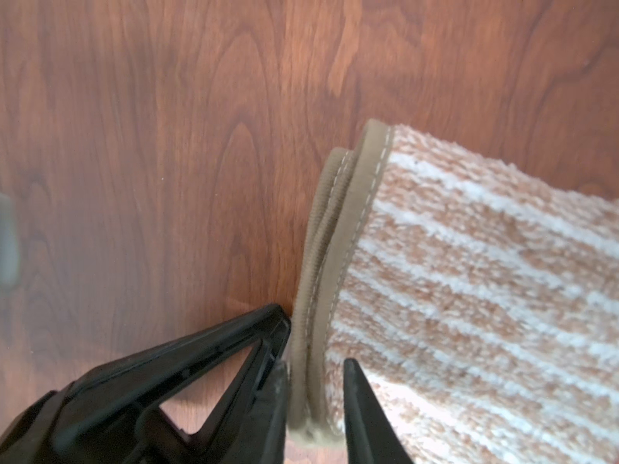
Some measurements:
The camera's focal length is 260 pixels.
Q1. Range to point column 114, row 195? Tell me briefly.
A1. 15.3 cm from the camera.

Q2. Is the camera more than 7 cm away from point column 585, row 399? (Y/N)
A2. Y

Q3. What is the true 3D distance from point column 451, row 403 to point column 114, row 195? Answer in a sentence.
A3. The distance is about 19.6 cm.

